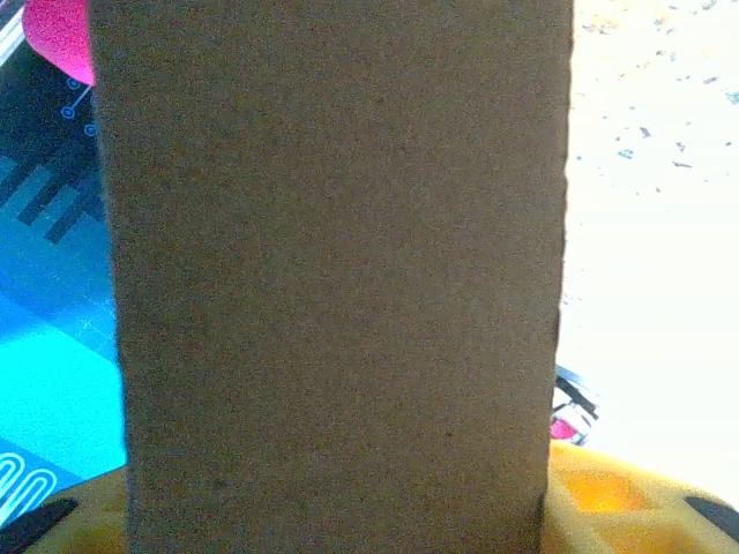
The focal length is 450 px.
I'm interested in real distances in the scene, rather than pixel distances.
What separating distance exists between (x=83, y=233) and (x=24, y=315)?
15.6cm

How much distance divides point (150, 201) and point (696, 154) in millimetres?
96

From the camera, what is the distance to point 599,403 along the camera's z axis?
41.7 cm

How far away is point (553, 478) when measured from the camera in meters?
0.068

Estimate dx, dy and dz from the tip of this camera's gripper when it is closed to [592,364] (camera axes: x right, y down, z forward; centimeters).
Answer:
(14.9, 2.1, 21.2)

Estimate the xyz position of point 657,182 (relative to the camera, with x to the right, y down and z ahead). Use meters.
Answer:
(0.065, -0.022, 0.102)

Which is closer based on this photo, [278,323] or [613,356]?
[278,323]

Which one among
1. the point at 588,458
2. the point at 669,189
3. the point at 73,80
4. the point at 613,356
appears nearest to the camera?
the point at 588,458

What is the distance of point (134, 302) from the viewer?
0.151 ft

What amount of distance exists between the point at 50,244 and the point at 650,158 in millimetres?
803

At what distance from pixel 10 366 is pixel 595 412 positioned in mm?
825

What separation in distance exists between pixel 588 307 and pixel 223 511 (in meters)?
0.201

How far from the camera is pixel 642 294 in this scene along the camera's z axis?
158 millimetres

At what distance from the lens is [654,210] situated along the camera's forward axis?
4.40 inches

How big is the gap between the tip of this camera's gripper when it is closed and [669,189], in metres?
0.086

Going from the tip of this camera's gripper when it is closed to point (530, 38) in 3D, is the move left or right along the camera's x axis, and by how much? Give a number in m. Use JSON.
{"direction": "right", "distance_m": 0.017}

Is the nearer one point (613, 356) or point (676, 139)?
point (676, 139)

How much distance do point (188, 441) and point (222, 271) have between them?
0.018 meters

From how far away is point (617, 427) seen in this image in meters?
0.458

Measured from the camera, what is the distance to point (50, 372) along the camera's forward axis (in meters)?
0.710

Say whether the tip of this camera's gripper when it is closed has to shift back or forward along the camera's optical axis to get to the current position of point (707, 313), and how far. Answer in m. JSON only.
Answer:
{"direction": "forward", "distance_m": 0.044}

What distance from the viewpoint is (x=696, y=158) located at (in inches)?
3.46

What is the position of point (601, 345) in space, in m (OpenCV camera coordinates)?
(0.129, 0.036, 0.252)

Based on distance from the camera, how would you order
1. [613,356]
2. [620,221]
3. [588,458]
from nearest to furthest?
[588,458] < [620,221] < [613,356]

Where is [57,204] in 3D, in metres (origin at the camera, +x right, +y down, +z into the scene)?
(-0.474, -0.116, 0.675)

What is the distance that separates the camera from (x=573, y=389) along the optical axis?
0.449m
